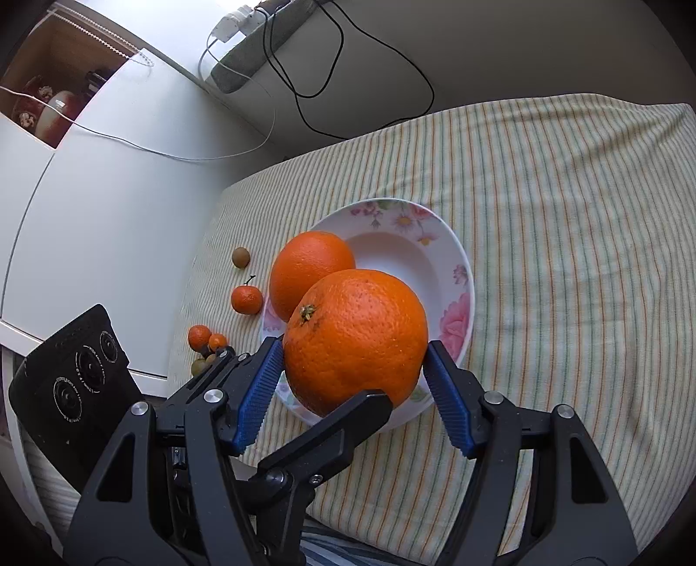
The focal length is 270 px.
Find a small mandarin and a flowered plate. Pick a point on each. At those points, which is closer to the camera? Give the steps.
Small mandarin: at (246, 299), depth ≈ 27.1 cm
Flowered plate: at (456, 270), depth ≈ 14.7 cm
Compare the depths: 14.7 < 27.1
Answer: flowered plate
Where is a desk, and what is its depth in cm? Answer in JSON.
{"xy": [565, 218], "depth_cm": 13.9}
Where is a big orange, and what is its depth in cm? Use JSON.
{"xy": [356, 335], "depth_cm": 9.3}
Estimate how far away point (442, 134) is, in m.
0.227
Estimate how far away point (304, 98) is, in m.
0.446
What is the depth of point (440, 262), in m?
0.162
